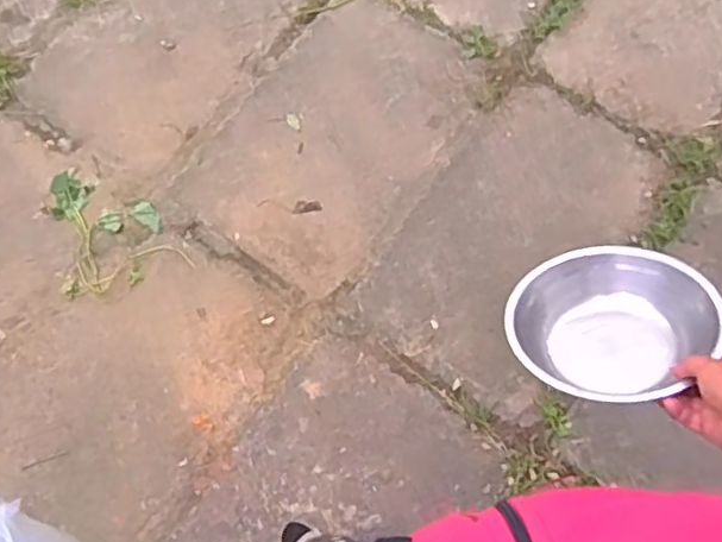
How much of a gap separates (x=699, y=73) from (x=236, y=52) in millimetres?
1207

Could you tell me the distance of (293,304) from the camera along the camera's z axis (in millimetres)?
1576

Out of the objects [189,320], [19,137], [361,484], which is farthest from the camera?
[19,137]

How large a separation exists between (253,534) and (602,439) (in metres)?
0.728

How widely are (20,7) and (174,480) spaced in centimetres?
136.1

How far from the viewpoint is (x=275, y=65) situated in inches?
71.91

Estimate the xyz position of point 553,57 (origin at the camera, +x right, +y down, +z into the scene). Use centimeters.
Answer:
(50.0, -55.4, 183.7)

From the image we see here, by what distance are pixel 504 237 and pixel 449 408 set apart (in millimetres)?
421

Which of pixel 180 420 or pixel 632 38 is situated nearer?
pixel 180 420

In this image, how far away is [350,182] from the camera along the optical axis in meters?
1.696

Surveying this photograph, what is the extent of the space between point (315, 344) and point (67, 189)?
733 mm

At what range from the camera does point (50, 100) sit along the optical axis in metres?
1.812

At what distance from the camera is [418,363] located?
59.86 inches

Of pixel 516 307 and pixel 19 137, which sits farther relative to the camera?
pixel 19 137

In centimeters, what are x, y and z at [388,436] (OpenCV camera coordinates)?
(5.6, 34.6, 146.0)

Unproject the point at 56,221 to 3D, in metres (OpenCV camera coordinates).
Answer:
(-0.729, -0.117, 1.669)

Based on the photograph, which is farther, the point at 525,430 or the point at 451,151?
the point at 451,151

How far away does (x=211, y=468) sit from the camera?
1.441 m

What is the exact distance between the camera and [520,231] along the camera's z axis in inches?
64.24

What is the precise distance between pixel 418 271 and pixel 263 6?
0.892 m

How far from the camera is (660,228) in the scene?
64.20 inches

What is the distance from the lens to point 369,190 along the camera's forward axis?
1.680 metres

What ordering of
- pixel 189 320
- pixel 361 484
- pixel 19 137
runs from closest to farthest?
pixel 361 484
pixel 189 320
pixel 19 137
